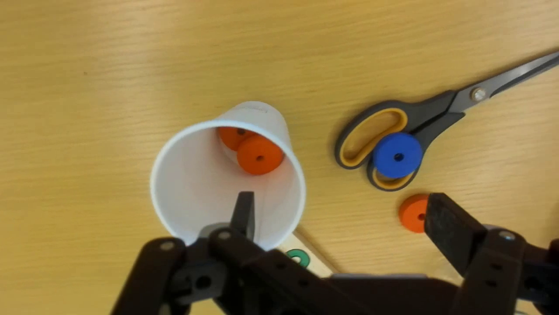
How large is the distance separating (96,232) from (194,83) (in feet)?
0.646

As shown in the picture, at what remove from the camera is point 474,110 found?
0.842 ft

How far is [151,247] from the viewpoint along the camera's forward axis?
10.6 centimetres

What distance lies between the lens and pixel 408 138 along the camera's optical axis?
0.248 meters

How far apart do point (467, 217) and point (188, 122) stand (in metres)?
0.221

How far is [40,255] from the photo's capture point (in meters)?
0.353

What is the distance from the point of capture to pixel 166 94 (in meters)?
0.269

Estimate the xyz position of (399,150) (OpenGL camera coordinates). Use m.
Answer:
(0.093, 0.007, -0.250)

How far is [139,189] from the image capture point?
0.310 m

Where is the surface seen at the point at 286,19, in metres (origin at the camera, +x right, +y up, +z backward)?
(0.004, 0.104, -0.238)

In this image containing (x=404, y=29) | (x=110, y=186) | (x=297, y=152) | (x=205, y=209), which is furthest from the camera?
(x=110, y=186)

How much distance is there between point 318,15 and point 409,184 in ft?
0.539

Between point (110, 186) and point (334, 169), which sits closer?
point (334, 169)

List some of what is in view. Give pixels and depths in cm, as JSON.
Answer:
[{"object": "white cup", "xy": [197, 183], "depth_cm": 21.5}, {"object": "blue block", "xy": [392, 152], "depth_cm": 25.1}]

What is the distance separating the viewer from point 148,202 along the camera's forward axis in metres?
0.315

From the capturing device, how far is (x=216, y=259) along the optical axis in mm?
110

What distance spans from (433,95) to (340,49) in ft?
0.271

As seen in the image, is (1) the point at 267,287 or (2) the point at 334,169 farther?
(2) the point at 334,169
